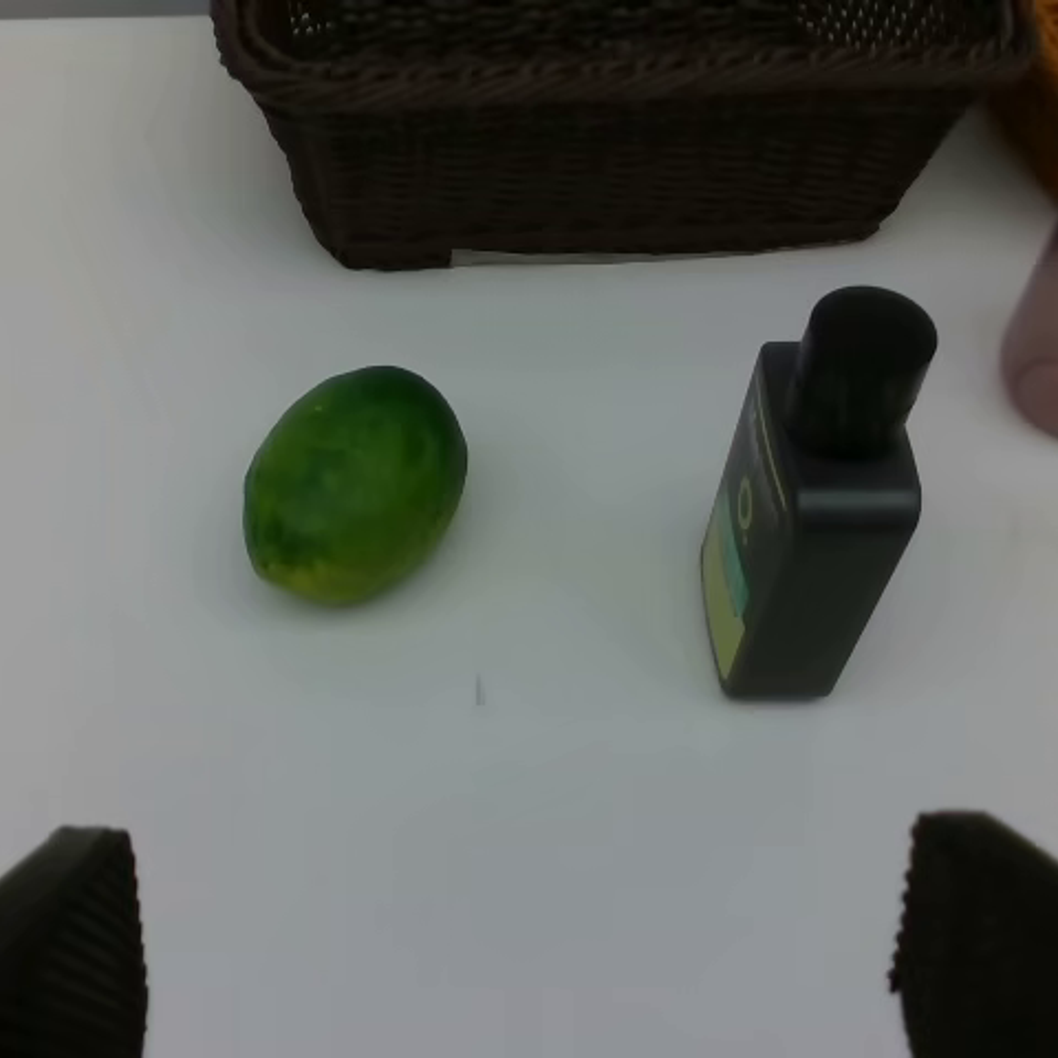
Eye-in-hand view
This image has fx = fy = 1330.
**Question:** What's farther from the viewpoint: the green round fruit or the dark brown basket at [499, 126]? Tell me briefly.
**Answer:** Probably the dark brown basket.

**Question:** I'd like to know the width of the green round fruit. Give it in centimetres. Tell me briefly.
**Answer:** The green round fruit: about 6.1 centimetres.

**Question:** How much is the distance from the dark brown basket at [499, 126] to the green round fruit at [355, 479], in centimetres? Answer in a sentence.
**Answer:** My estimate is 14.8 centimetres.

